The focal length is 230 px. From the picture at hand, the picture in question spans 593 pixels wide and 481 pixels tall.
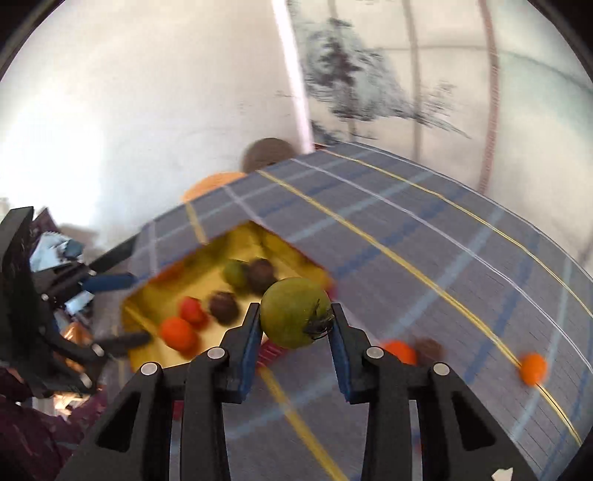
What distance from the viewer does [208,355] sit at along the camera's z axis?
0.076 metres

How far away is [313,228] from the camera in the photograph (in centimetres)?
37.2

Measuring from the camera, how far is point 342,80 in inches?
43.12

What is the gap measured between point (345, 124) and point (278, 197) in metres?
1.186

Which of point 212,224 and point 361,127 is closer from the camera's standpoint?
point 212,224

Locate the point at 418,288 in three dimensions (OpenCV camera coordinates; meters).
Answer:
(0.153, 0.046, 0.251)

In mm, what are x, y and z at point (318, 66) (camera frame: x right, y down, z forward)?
(155, -1255, 1161)

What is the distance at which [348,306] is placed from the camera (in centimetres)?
25.3

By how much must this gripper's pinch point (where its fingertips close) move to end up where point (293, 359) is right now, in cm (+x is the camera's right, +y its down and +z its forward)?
(-0.3, 7.5, 8.6)

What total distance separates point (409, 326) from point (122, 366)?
37.8 centimetres

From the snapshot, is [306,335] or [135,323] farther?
[135,323]

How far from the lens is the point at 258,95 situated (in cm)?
141.2

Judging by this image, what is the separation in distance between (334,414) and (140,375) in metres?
0.173

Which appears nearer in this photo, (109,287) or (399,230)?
(109,287)

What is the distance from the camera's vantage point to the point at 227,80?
4.067 feet

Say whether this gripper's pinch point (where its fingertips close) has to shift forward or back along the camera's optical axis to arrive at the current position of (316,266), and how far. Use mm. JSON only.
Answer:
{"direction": "forward", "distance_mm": 113}

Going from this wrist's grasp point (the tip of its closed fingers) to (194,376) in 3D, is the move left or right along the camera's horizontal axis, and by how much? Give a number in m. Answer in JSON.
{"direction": "left", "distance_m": 0.036}

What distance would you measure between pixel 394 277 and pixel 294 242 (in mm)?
160

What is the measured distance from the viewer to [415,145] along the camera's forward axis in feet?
3.169

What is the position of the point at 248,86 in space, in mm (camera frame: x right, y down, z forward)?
(-349, -1221, 1338)

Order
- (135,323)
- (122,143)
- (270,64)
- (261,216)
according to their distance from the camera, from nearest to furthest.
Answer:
(135,323)
(261,216)
(122,143)
(270,64)

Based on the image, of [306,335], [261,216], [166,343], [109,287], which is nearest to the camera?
[306,335]

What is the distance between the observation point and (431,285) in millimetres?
250

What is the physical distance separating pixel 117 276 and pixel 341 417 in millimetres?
253

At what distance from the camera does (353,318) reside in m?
0.240

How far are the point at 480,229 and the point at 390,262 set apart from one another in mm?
208

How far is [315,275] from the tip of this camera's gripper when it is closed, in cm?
12.8
